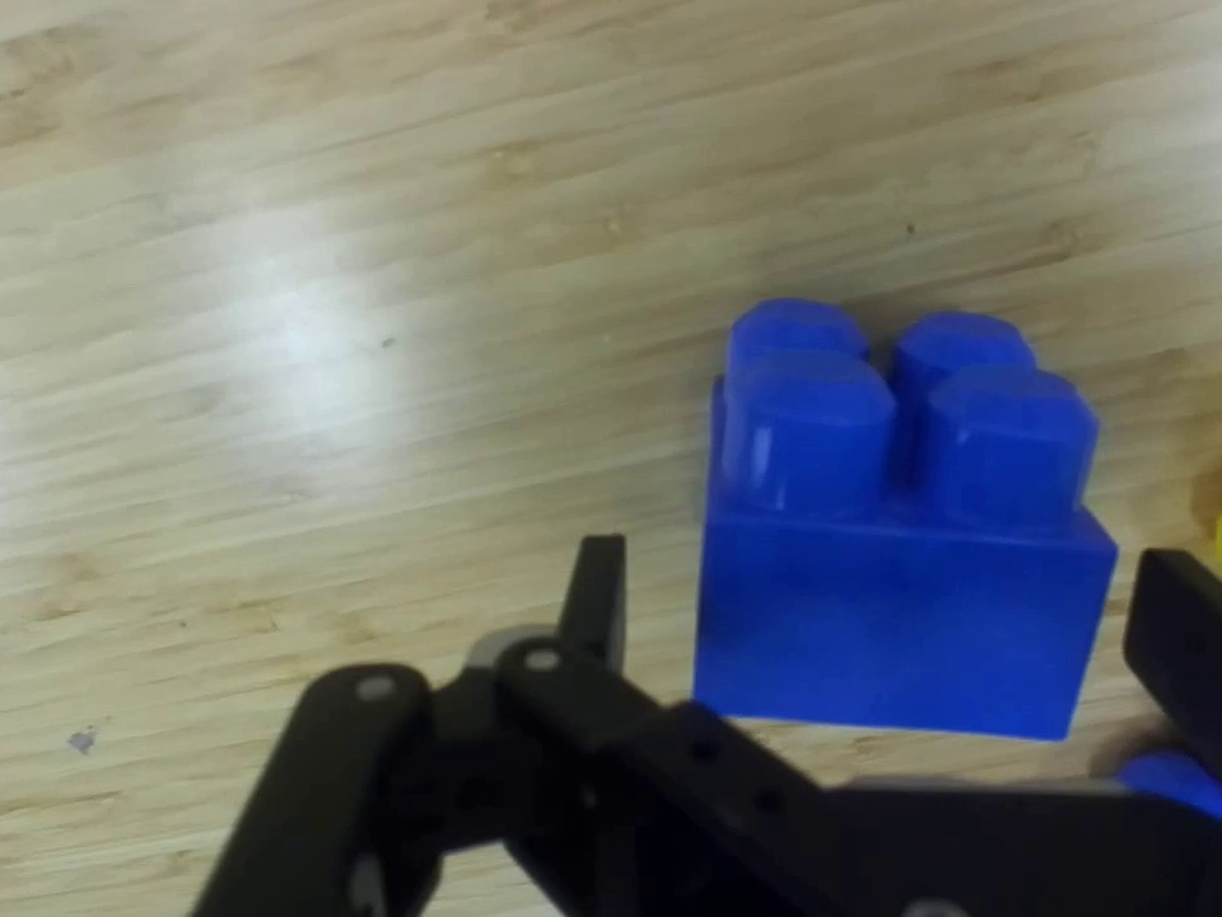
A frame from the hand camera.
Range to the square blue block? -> 14.6 centimeters
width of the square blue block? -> 6.1 centimeters
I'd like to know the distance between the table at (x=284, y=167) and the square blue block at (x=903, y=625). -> 14.4 centimeters
